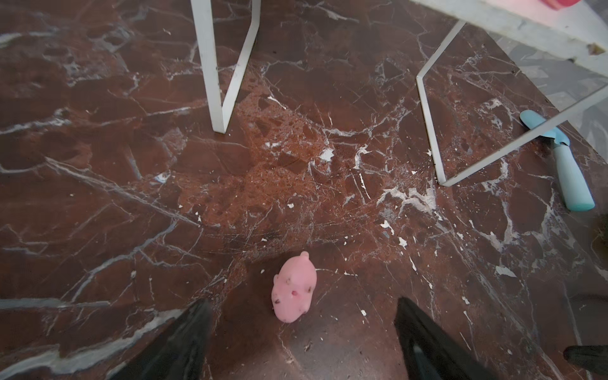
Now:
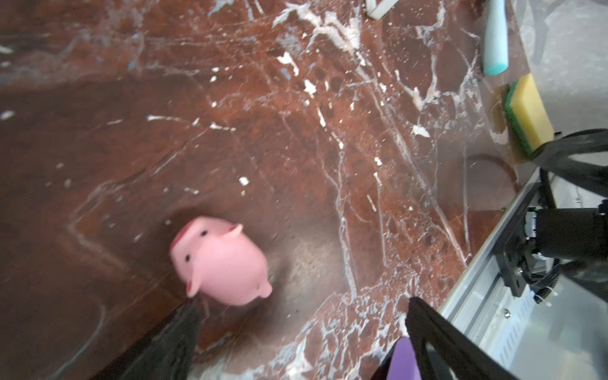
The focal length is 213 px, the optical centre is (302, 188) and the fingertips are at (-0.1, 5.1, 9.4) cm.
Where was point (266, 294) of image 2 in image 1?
out of view
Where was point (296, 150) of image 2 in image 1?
[396, 289]
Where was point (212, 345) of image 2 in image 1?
out of view
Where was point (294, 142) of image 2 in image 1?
[394, 283]
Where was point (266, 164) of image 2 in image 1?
[377, 300]
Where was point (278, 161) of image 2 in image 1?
[385, 298]
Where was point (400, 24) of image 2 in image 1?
[467, 184]
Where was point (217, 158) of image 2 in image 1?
[348, 295]
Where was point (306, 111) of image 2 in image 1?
[401, 260]
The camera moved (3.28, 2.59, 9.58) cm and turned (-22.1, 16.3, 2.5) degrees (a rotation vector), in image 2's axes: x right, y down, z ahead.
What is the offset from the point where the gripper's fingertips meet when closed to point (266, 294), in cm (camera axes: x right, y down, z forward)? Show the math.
In image 1: out of view, so can't triangulate
Depth ≈ 10.7 cm
Right of the camera ≈ -1.8 cm
Down from the camera ≈ 4.9 cm
From the fingertips = (right, down, depth) - fingertips = (-1.8, 4.9, 10.7) - (-0.1, 5.1, 9.4) = (-1.7, -0.2, 1.3) cm
Is that point where the fingertips would close? maybe
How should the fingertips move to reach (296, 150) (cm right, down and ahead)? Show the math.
In image 1: (396, 289)
Lens distortion: small, but non-square pixels can throw off triangulation
Depth ≈ 14.9 cm
Right of the camera ≈ -0.4 cm
Down from the camera ≈ -2.5 cm
From the fingertips = (right, down, depth) - fingertips = (-0.4, -2.5, 14.9) - (-0.1, 5.1, 9.4) = (-0.3, -7.6, 5.5) cm
Is that point where the fingertips would close? no
